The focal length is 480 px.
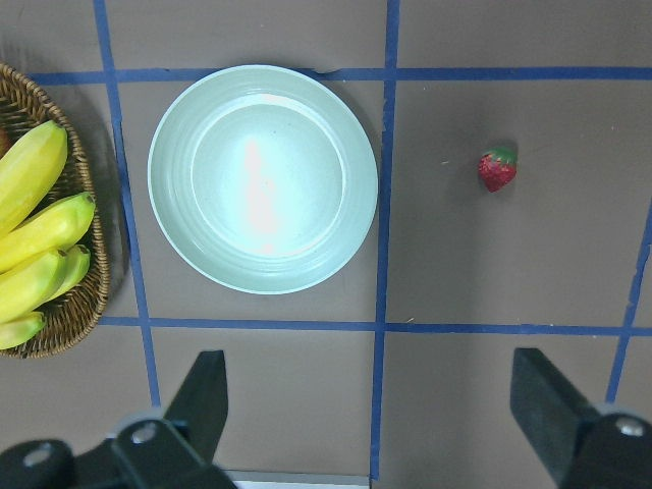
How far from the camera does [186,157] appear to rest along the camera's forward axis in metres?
0.41

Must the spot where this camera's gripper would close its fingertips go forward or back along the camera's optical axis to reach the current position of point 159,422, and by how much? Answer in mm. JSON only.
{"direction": "back", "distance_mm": 54}

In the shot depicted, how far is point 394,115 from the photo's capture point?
40.6 cm

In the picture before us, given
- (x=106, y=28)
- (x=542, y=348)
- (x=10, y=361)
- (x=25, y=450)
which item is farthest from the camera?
(x=10, y=361)

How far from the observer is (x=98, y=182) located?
43.7cm

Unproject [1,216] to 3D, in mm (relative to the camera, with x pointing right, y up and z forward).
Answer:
(-258, 20, 368)

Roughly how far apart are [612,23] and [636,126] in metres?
0.09

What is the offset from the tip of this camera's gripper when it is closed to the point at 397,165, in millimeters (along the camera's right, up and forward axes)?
(45, 107, 261)

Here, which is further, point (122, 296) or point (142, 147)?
point (122, 296)

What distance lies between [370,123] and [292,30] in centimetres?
9.8

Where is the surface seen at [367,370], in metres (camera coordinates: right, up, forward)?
(0.034, -0.131, 0.491)

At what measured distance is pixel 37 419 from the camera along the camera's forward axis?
53.2 cm

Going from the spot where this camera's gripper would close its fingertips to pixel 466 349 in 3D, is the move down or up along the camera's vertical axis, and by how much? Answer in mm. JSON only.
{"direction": "down", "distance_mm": 69}

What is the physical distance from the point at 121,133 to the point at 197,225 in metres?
0.10

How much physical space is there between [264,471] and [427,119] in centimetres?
41.9

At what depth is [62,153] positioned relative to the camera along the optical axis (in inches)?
14.94

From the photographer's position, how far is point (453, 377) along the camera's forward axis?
489mm

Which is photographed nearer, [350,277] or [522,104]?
[522,104]

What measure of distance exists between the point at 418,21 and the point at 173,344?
15.03 inches

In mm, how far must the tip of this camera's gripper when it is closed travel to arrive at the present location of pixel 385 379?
352

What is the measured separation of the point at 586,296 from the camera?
453 millimetres

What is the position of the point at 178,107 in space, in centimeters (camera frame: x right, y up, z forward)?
(-12.7, 11.1, 39.0)

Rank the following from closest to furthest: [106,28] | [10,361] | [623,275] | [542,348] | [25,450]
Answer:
[25,450] → [106,28] → [623,275] → [542,348] → [10,361]

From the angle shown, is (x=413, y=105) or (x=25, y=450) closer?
(x=25, y=450)

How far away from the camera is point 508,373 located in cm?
48.4

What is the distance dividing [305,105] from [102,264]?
227 mm

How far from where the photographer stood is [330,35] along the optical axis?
1.271 ft
